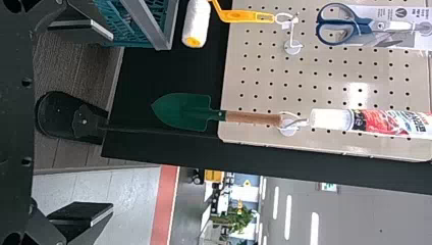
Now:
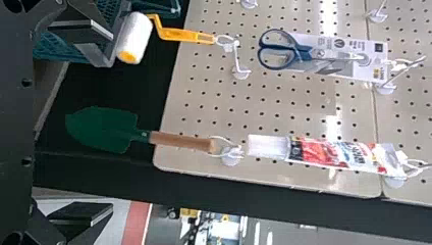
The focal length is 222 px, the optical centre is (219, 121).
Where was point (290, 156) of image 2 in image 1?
[354, 127]
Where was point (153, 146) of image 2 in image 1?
[217, 122]
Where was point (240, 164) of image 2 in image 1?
[297, 135]
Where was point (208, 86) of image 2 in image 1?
[261, 62]
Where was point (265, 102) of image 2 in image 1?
[317, 76]
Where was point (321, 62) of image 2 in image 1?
[380, 35]
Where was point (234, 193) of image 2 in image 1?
[290, 160]
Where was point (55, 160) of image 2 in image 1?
[129, 137]
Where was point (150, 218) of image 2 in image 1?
[178, 185]
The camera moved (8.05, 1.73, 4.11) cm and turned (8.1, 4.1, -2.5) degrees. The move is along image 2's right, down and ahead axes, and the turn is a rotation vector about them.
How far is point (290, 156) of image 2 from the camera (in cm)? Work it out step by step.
In image 1: (354, 127)
Lens distortion: small
Without the rotation = (354, 127) rotated by (-8.1, -4.1, 2.5) degrees = (334, 163)
Disparity in x = 334 - 290 = 44 px
Pixels from centre = 334 - 219 = 115 px
Depth = (focal length × move right - pixels from centre × move ahead) / disparity = (222 × 8.05 - 115 × 4.11) / 44 = (1787.1 - 472.65) / 44 = 1314.45 / 44 = 29.9 cm
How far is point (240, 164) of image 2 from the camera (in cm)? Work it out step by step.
In image 1: (297, 135)
Lens distortion: small
Without the rotation = (297, 135) rotated by (-8.1, -4.1, 2.5) degrees = (280, 169)
Disparity in x = 280 - 240 = 40 px
Pixels from centre = 280 - 219 = 61 px
Depth = (focal length × move right - pixels from centre × move ahead) / disparity = (222 × 8.05 - 61 × 4.11) / 40 = (1787.1 - 250.71) / 40 = 1536.39 / 40 = 38.4 cm
